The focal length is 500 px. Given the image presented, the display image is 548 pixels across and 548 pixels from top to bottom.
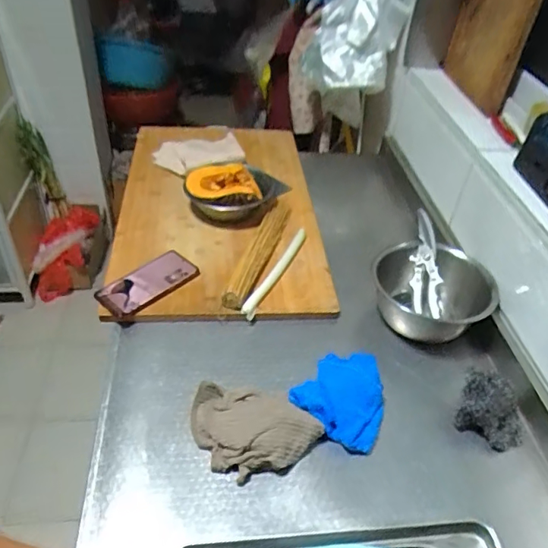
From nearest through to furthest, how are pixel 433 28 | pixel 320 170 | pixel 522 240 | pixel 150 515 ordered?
pixel 150 515 → pixel 522 240 → pixel 433 28 → pixel 320 170

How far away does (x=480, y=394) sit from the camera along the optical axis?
2.201 feet

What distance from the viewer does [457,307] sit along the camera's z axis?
0.80 meters

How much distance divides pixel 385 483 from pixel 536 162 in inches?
20.60

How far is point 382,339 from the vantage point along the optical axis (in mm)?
789

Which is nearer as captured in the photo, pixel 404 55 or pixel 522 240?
pixel 522 240

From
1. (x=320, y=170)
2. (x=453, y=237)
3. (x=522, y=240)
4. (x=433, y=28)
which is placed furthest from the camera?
(x=320, y=170)

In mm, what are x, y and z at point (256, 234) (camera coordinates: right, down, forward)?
(-33, -74, 927)

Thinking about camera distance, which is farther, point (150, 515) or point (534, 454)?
point (534, 454)

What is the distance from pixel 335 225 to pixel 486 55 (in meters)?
0.46

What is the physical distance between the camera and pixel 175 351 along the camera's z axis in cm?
75.5

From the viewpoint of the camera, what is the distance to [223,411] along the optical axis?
2.181 feet

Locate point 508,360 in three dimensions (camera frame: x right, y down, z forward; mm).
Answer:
(356, 131, 762)

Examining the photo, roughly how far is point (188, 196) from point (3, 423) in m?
1.01

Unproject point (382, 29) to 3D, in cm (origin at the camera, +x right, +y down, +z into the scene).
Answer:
(24.7, -55.4, 113.8)

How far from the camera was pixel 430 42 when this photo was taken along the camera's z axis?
3.711 ft

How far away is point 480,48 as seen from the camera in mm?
990

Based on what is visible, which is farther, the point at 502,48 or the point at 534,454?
the point at 502,48

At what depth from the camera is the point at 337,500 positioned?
0.60m

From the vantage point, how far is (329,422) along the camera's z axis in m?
0.65

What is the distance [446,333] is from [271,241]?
0.34 metres

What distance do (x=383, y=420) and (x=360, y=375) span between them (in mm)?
67

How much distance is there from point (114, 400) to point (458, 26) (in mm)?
1009
